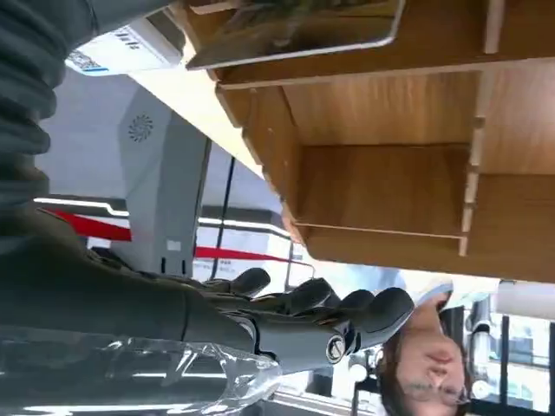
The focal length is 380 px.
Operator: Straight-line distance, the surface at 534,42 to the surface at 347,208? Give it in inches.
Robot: 5.0in
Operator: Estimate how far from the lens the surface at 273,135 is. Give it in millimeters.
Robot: 201mm
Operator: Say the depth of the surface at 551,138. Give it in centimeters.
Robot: 18.7cm
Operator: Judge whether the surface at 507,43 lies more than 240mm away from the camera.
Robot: no
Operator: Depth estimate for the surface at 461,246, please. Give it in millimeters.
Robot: 202mm
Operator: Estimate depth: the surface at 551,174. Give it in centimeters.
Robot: 20.8cm
